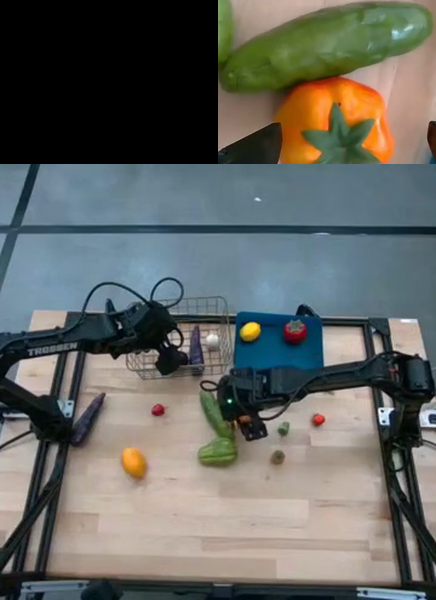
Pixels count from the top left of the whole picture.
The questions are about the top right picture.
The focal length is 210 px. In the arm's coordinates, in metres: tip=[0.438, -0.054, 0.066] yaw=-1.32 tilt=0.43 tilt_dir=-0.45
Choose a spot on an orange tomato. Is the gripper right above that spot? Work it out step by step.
Orange tomato: at (336, 137)
Going straight down, the gripper lands at: (346, 131)
Error right in the image ≈ -0.006 m
Error up in the image ≈ -0.004 m
Image right, in the arm's axes = (cos(yaw), sin(yaw)) = (cos(-1.32), sin(-1.32)) = (0.248, -0.969)
Image up, in the arm's axes = (-sin(yaw), cos(yaw)) = (0.969, 0.248)
Move = error right × image right + error up × image up = -0.006 × (0.248, -0.969) + (-0.004) × (0.969, 0.248) = (-0.005, 0.005) m
Goal = tip + move = (0.438, -0.054) + (-0.005, 0.005) = (0.433, -0.049) m
Distance to move = √((-0.005)² + 0.005²) = 0.007 m
Lined up (within 0.02 m)? 0.007 < 0.02, so yes
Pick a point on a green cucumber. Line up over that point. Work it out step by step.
Green cucumber: at (327, 45)
Going straight down, the gripper lands at: (346, 131)
Error right in the image ≈ -0.006 m
Error up in the image ≈ 0.052 m
Image right, in the arm's axes = (cos(yaw), sin(yaw)) = (cos(-1.32), sin(-1.32)) = (0.248, -0.969)
Image up, in the arm's axes = (-sin(yaw), cos(yaw)) = (0.969, 0.248)
Move = error right × image right + error up × image up = -0.006 × (0.248, -0.969) + 0.052 × (0.969, 0.248) = (0.049, 0.019) m
Goal = tip + move = (0.438, -0.054) + (0.049, 0.019) = (0.487, -0.035) m
Distance to move = √(0.049² + 0.019²) = 0.053 m
Already lined up (within 0.02 m)? 0.053 ≥ 0.02, so no
